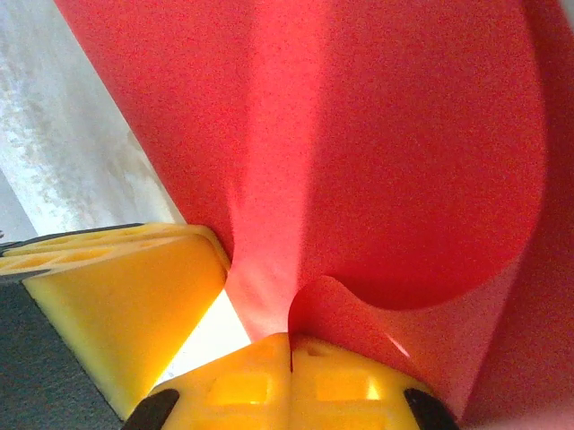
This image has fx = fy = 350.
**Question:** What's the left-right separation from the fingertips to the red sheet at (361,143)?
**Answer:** Right 0.4 inches

